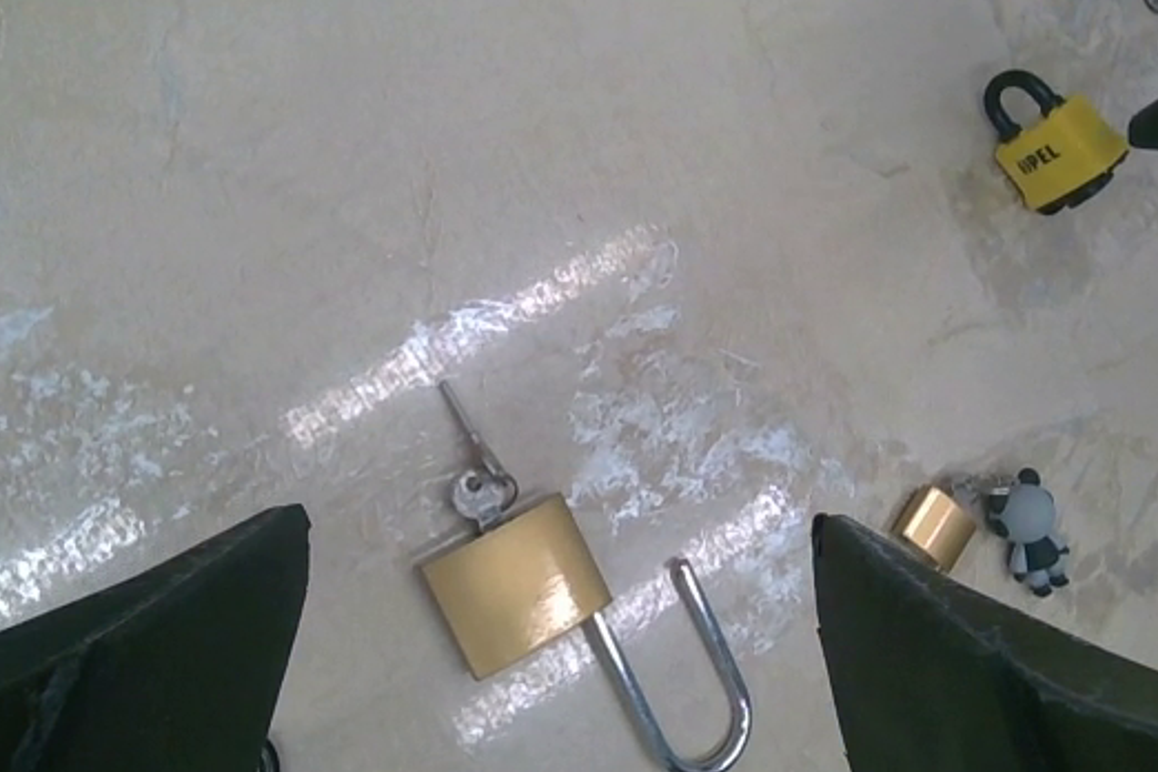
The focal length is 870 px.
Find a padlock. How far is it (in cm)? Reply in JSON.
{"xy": [1061, 158], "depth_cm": 39.0}
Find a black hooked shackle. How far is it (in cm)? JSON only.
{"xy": [1012, 78], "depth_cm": 42.0}
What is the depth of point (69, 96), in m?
0.287
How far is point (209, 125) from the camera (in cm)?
30.0
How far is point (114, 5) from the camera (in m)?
0.295
